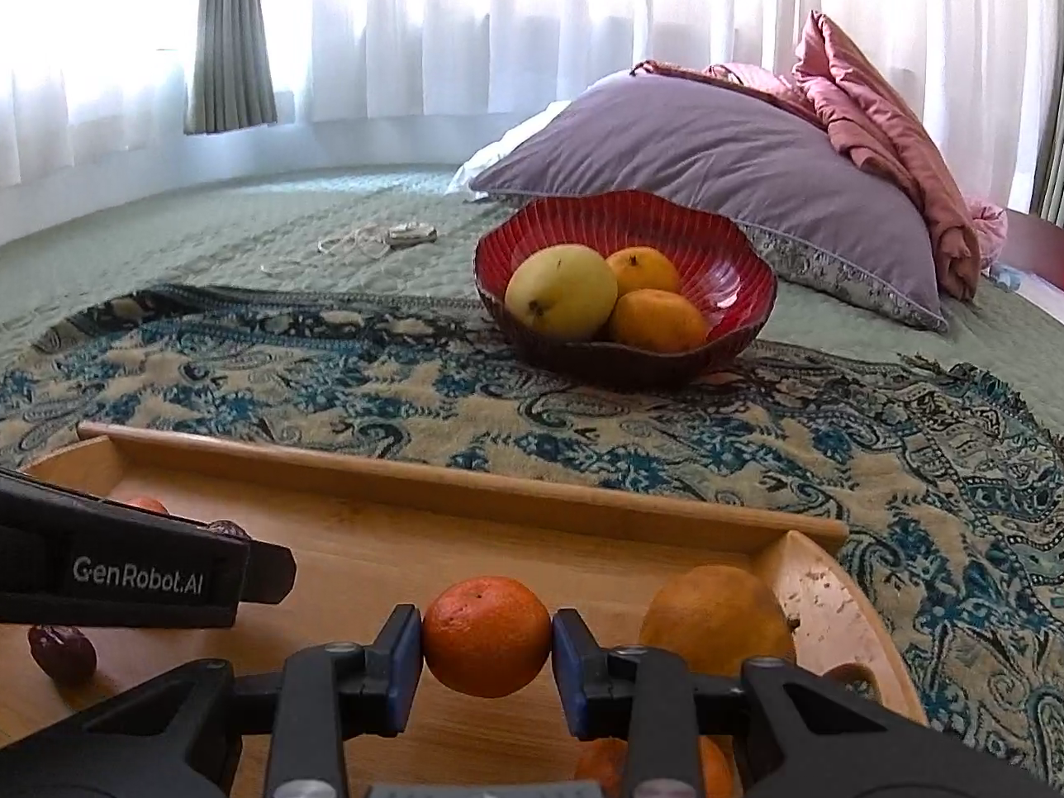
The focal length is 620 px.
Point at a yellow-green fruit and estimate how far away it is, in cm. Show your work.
Location: (562, 292)
Edges: (517, 267), (610, 314)
Span in the image = sqrt((610 - 517)^2 + (314 - 267)^2) = 104 px
Actual span: about 6.9 cm
Distance = focal length * actual span / span in the image = 620 * 6.9 / 104 = 41.1 cm
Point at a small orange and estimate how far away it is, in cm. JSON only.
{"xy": [487, 634], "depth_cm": 13.3}
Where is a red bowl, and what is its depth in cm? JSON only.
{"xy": [743, 275], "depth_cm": 41.1}
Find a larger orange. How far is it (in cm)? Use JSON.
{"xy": [719, 622], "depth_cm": 15.2}
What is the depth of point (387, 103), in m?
1.39
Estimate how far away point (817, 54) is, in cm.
73.8
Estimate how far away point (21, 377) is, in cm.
38.6
